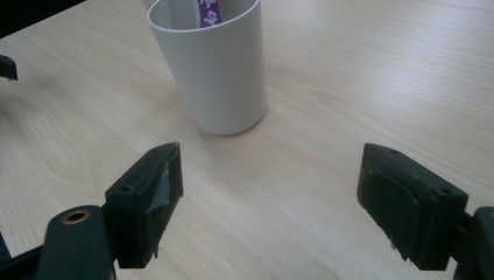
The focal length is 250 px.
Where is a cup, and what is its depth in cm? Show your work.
Location: (216, 70)
Endpoints: (169, 68), (263, 63)
Apparent size = sqrt((263 - 169)^2 + (68 - 63)^2) = 94 px
True size ≈ 6.6 cm
Distance from the camera = focal length * true size / apparent size = 250 * 6.6 / 94 = 17.6 cm
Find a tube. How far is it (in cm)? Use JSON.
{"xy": [210, 13], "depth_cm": 16.6}
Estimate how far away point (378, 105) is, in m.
0.218
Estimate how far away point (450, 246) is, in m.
0.066
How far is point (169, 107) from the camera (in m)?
0.256
